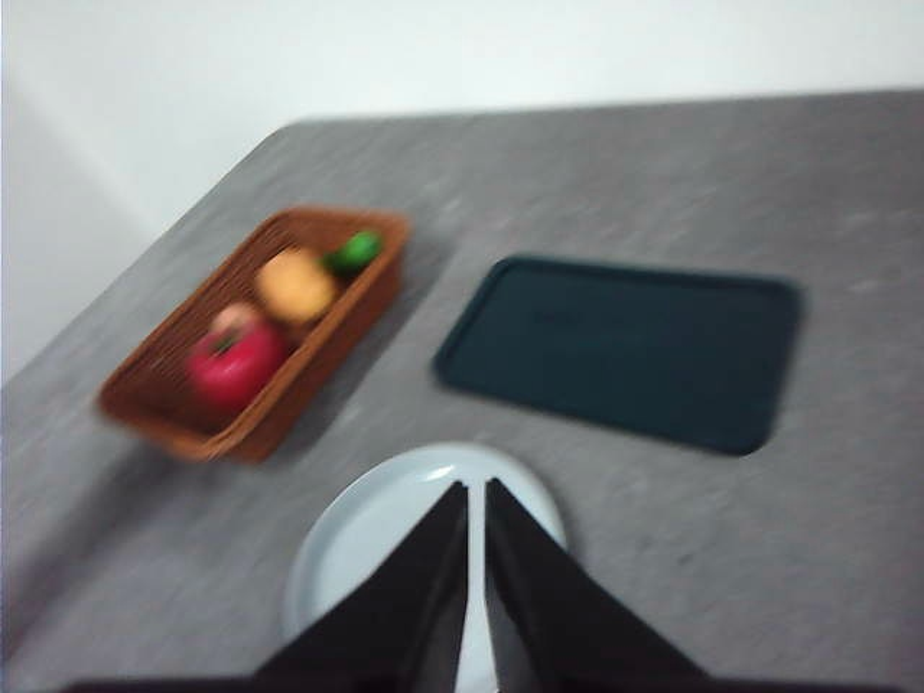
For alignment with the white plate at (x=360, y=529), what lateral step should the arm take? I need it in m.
0.082 metres to the left
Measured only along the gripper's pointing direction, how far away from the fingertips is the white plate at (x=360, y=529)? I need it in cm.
28.4 centimetres
